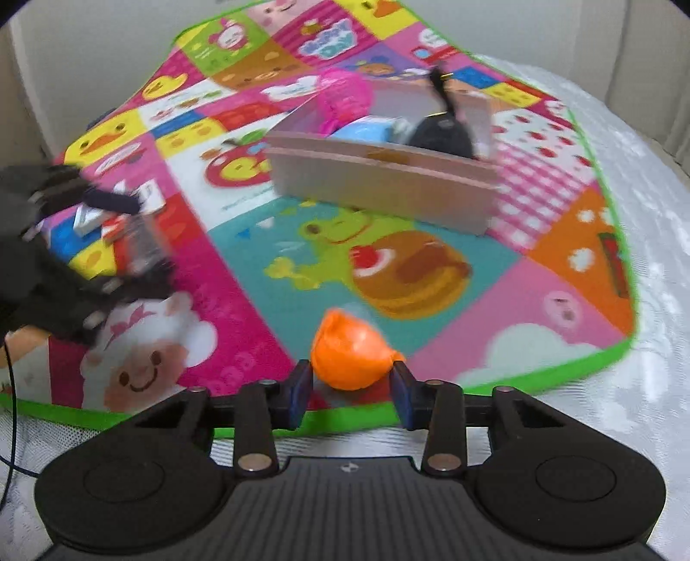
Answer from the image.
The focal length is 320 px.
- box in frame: Yes.
